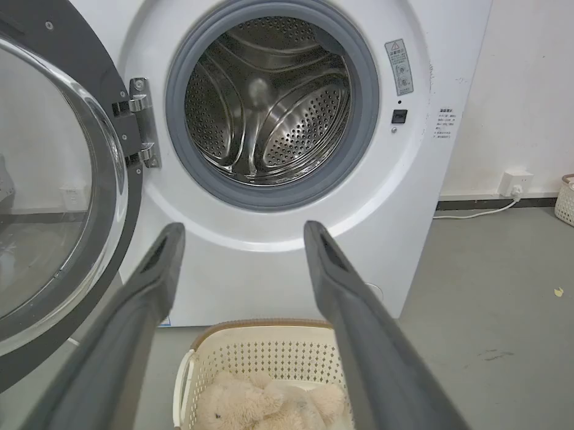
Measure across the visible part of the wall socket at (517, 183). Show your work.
Physical span ≈ 10.8 cm
Edge pixels: (500, 183), (530, 183)
Span in pixels = 530 − 500 = 30 px
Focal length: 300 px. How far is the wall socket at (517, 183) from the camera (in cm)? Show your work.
Depth = focal length × physical span ÷ span in pixels = 300 × 10.8 ÷ 30 = 108.0 cm
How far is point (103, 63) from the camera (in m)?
0.366
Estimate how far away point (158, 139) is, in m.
0.491
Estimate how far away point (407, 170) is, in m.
0.505
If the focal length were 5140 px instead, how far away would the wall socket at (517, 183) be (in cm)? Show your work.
Depth = focal length × physical span ÷ span in pixels = 5140 × 10.8 ÷ 30 = 1850.4 cm
